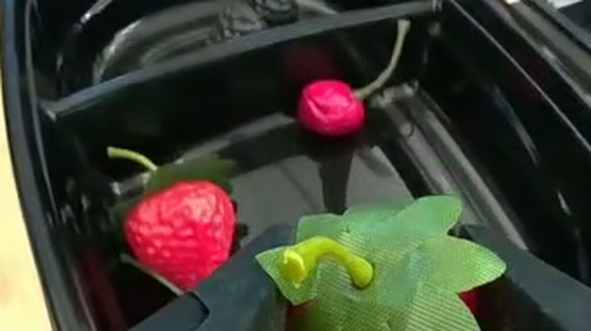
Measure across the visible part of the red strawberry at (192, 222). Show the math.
Actual size ~ 3.1 cm
Endpoints: (145, 264), (226, 194)
Apparent size = sqrt((226 - 145)**2 + (264 - 194)**2) = 107 px
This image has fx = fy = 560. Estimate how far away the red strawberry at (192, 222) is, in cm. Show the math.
Distance = focal length * actual size / apparent size = 560 * 3.1 / 107 = 16.2 cm
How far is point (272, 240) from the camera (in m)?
0.096
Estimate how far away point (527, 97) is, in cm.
18.0
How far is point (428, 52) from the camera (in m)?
0.217
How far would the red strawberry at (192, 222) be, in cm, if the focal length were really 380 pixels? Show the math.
Distance = focal length * actual size / apparent size = 380 * 3.1 / 107 = 11.0 cm
